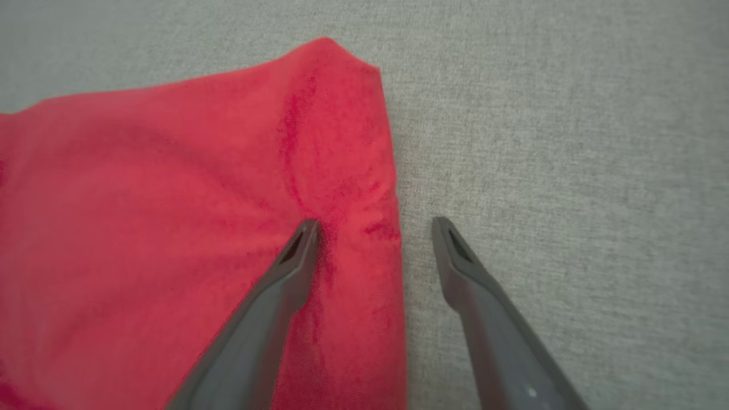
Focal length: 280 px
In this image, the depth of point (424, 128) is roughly 12.3 centimetres.
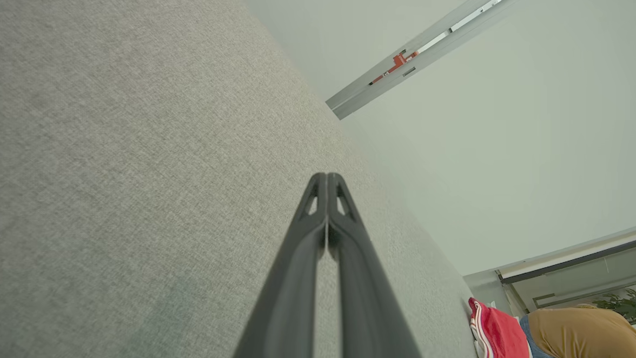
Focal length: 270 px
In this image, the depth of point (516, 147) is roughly 77.5 centimetres.
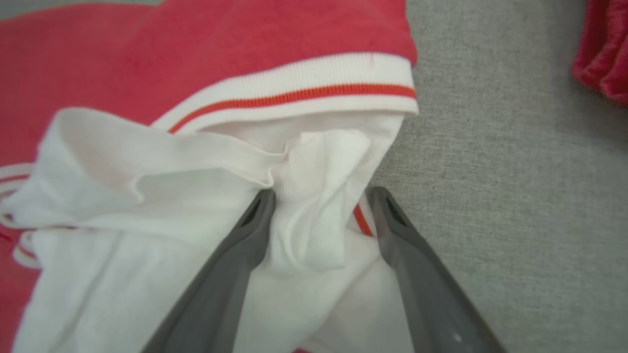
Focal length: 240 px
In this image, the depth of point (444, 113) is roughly 10.1 centimetres.
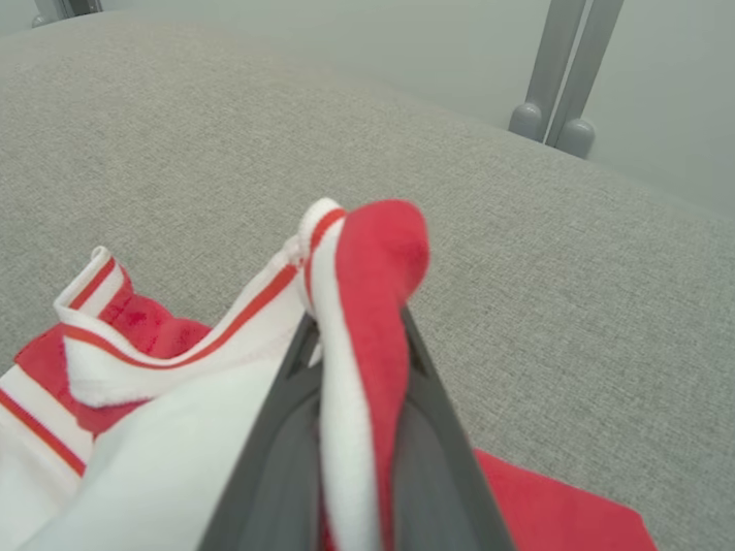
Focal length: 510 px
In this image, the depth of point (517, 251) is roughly 27.1 centimetres.
